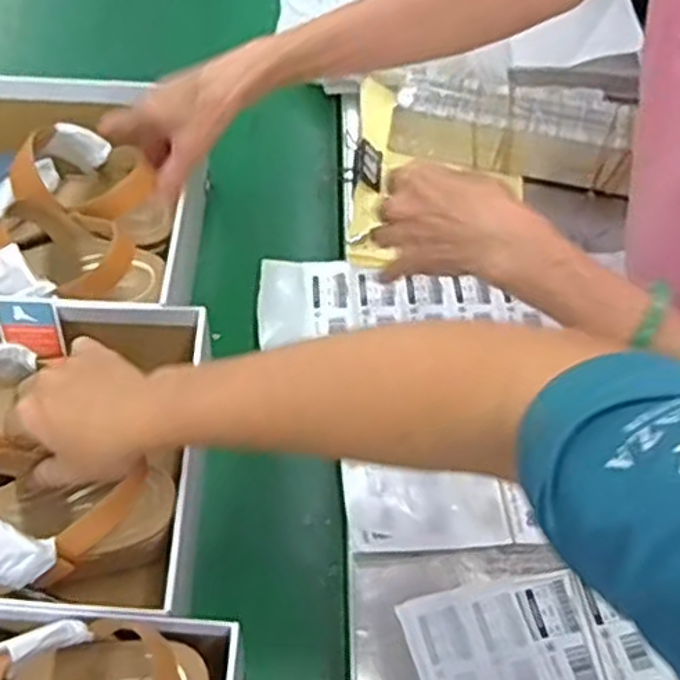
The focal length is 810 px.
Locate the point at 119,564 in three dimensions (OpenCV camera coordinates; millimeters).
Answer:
(-164, 167, 577)

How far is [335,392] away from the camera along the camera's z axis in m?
0.381

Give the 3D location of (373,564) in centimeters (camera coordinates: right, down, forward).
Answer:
(2.5, 16.6, 58.8)

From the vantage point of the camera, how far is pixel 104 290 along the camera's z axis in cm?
60.6

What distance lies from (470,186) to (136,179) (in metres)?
0.269

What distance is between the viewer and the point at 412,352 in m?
0.364

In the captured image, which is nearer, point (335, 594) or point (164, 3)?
point (335, 594)

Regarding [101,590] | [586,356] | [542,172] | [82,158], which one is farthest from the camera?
[542,172]

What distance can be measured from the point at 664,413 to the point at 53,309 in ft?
1.468

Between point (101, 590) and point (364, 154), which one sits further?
point (364, 154)

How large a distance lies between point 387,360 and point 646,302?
194 mm

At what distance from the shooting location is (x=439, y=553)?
589 millimetres

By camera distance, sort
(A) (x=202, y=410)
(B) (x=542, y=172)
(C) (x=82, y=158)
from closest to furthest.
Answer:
(A) (x=202, y=410), (C) (x=82, y=158), (B) (x=542, y=172)

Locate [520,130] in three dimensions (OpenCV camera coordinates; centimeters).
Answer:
(15.5, -17.9, 78.0)

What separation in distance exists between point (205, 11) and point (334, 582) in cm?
67.5

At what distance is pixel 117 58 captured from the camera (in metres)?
0.935

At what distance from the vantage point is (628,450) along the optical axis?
0.293 meters

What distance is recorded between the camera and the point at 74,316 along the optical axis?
1.985 ft

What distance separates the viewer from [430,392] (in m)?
0.362

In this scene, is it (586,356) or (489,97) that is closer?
(586,356)

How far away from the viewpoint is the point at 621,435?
299 mm

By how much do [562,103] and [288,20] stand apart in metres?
0.310

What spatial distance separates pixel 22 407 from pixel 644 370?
1.134ft
